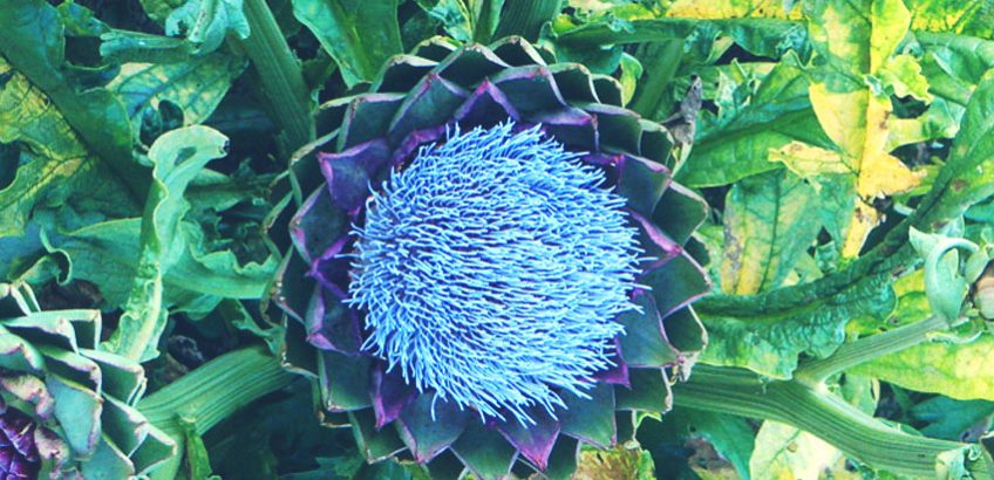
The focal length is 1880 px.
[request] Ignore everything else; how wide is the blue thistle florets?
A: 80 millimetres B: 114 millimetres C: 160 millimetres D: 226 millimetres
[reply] A
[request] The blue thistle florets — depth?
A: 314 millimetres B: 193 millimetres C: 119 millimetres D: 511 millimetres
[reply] D
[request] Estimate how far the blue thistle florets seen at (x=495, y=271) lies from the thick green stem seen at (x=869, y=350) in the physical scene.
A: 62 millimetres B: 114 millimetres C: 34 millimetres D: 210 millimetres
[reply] B
